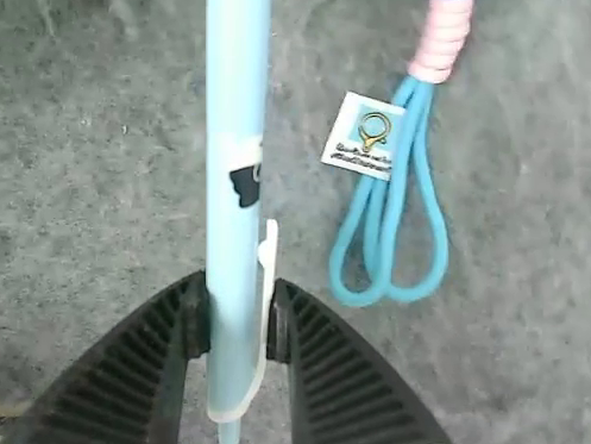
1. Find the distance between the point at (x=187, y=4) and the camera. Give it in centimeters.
19.4 cm
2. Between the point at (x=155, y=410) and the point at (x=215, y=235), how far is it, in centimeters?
3.8 cm
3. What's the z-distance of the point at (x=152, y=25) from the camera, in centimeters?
19.4 cm
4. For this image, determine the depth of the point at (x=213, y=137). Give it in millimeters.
105 mm
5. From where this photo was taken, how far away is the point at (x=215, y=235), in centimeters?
11.4 cm
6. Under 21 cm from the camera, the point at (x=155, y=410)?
yes
